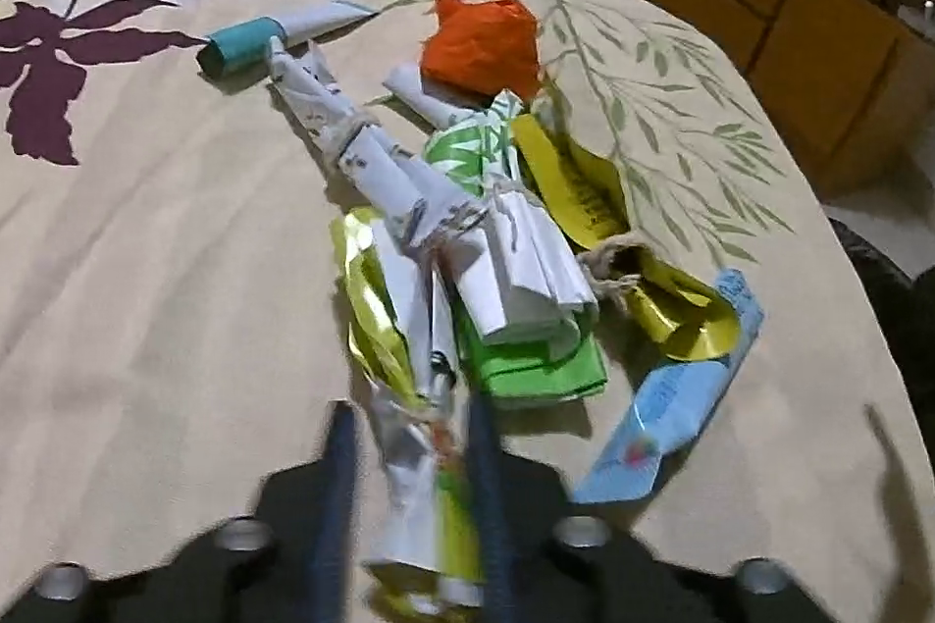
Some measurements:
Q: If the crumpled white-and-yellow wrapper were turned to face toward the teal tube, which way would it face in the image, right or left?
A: Left
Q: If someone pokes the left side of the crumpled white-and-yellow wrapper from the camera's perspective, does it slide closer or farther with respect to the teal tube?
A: Farther
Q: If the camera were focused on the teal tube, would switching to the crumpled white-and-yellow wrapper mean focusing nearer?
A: Yes
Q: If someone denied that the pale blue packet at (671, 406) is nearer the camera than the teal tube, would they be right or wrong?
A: Wrong
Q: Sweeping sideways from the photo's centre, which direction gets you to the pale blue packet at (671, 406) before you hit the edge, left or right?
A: Right
